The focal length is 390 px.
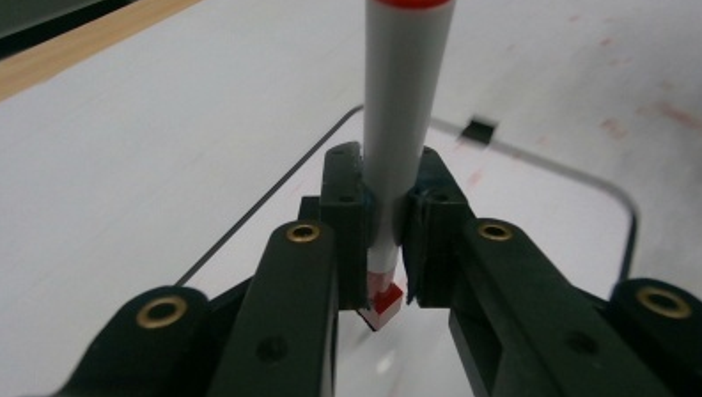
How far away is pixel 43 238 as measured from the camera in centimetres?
18.8

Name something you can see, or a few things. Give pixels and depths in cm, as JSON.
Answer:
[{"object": "marker", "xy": [397, 128], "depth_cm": 7.3}]

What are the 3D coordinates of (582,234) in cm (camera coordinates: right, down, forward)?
(10.7, 1.7, 17.6)

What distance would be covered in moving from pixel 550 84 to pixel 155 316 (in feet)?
0.893

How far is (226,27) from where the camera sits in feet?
1.042

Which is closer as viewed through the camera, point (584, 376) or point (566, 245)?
point (584, 376)

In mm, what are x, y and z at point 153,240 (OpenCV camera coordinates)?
(-94, 20, 185)

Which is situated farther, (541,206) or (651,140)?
(651,140)

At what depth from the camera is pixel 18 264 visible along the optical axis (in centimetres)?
17.8

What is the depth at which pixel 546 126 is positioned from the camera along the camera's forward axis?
0.228 metres

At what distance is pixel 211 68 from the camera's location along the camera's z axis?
0.278 metres

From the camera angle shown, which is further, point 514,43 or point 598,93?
point 514,43

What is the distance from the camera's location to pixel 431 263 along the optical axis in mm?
84

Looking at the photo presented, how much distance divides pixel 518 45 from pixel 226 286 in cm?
26.8

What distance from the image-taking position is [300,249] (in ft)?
0.234

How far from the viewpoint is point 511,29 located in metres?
0.304

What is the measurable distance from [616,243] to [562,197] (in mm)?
31

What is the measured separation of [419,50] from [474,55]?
0.811 ft
